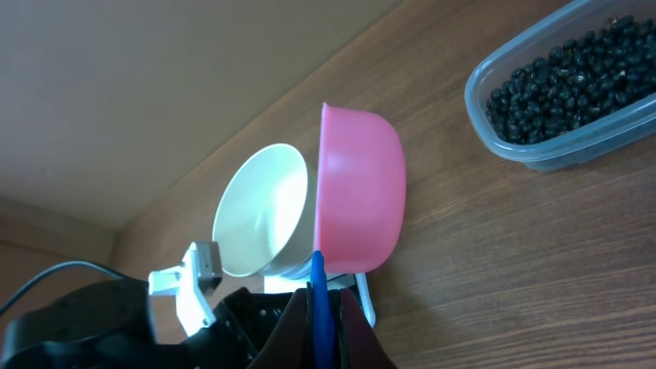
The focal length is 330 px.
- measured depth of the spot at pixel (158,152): 0.758 m
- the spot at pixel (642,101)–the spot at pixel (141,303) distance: 0.339 m
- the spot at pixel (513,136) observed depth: 0.274 m
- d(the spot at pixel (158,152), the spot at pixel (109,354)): 0.657 m
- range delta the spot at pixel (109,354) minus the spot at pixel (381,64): -0.331 m
